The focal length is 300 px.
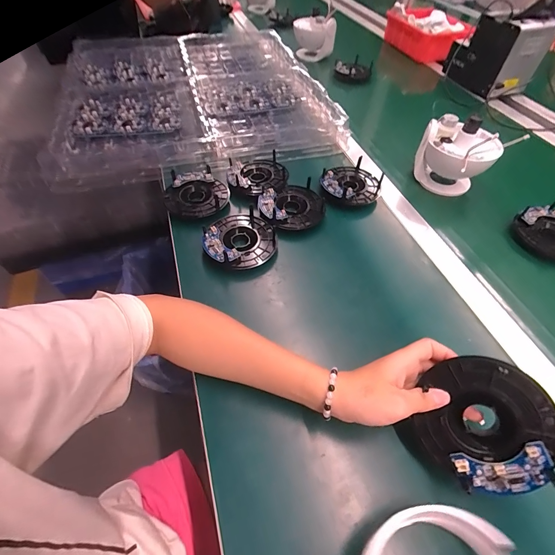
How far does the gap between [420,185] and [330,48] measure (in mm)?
650

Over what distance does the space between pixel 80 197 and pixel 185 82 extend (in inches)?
18.75

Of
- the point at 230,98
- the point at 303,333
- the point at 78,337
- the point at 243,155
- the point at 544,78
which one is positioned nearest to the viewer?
the point at 78,337

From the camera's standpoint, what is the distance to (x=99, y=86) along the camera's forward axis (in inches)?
26.30

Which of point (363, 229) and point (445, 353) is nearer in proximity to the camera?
point (445, 353)

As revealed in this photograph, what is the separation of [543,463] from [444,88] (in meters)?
0.93

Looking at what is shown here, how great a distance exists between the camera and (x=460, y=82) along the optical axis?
0.81 metres

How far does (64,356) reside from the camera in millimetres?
217

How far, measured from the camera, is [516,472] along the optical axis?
0.757ft

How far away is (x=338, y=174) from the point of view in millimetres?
527

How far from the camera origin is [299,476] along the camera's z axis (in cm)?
27.3

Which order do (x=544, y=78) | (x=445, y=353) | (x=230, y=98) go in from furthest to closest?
(x=544, y=78)
(x=230, y=98)
(x=445, y=353)

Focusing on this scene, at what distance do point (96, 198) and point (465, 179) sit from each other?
956 mm

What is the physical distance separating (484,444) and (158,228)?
38.94 inches

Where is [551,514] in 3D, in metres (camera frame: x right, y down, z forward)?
(0.241, 0.208, 0.267)

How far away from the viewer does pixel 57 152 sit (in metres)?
0.51

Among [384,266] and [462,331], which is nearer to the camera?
[462,331]

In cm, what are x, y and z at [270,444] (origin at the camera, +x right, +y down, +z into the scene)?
(-0.7, 15.8, 28.7)

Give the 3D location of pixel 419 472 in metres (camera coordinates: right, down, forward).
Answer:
(0.133, 0.184, 0.286)

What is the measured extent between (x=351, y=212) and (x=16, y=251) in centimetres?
109.1

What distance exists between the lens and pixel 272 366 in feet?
0.92

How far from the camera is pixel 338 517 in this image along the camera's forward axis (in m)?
0.26
